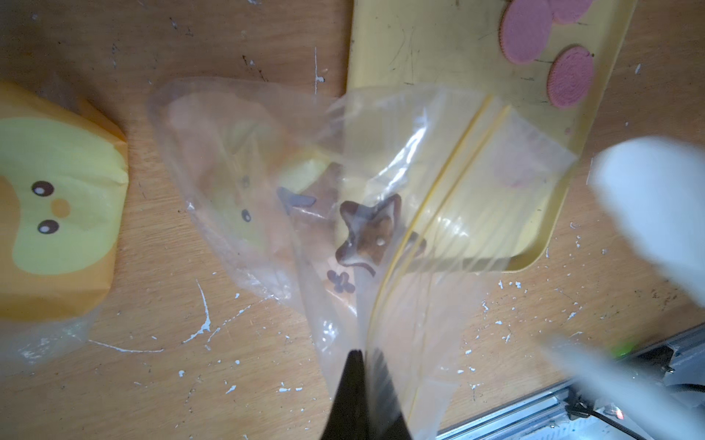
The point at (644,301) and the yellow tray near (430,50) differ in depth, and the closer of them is the yellow tray near (430,50).
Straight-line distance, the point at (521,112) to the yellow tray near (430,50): ten centimetres.
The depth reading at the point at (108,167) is fourteen centimetres.
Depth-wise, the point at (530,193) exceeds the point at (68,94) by nine centimetres.
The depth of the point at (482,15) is eighteen centimetres.
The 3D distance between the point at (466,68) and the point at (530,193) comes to twelve centimetres.
